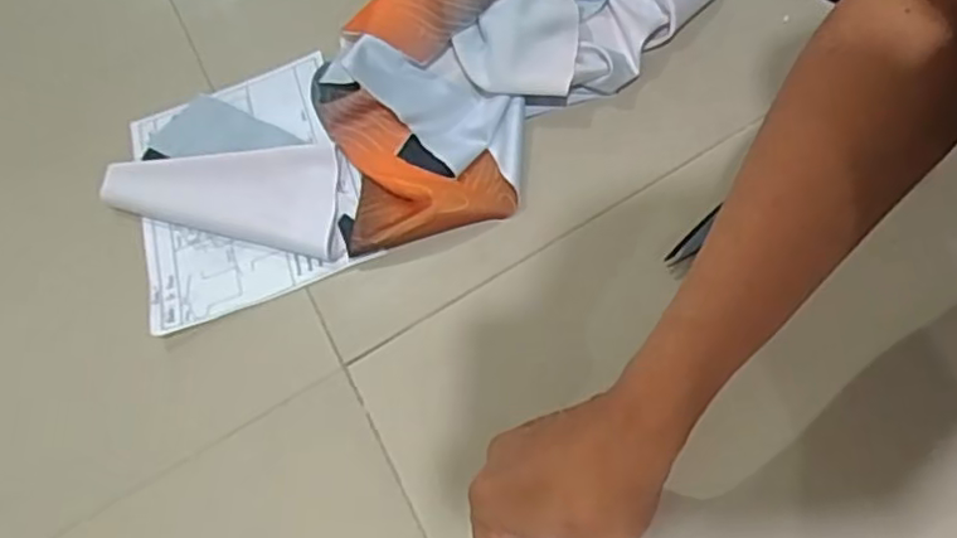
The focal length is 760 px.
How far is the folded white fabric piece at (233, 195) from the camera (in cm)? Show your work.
Edges: (100, 198), (338, 198)
True size ≈ 18.1 cm
Size in the image = 338 − 100 = 238 px
Depth = focal length × true size ÷ size in the image = 760 × 18.1 ÷ 238 = 57.8 cm
